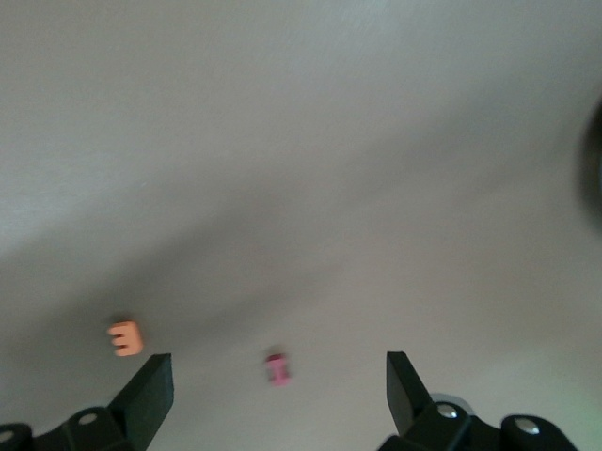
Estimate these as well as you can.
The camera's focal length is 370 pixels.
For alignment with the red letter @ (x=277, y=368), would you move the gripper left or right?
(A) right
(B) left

B

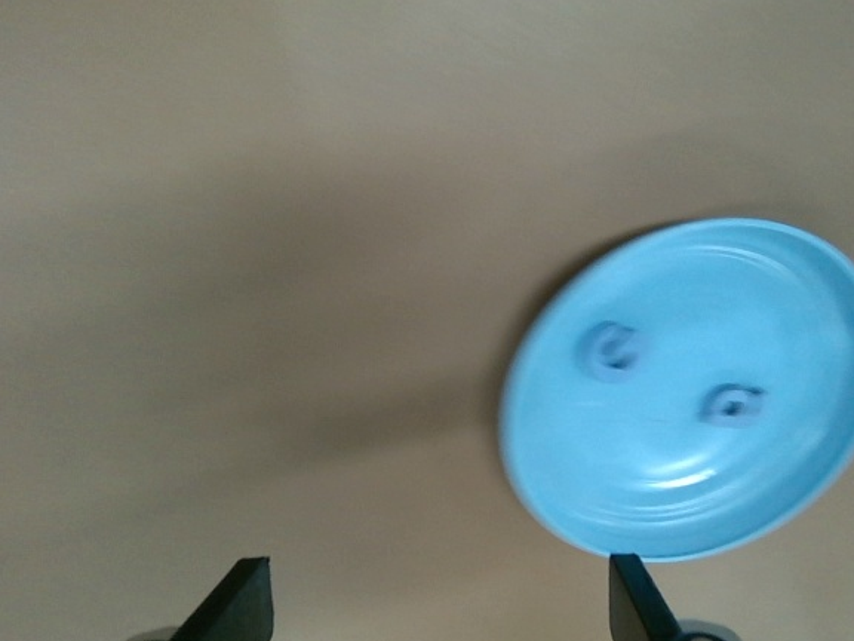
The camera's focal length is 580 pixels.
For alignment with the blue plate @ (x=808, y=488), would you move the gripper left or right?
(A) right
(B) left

A

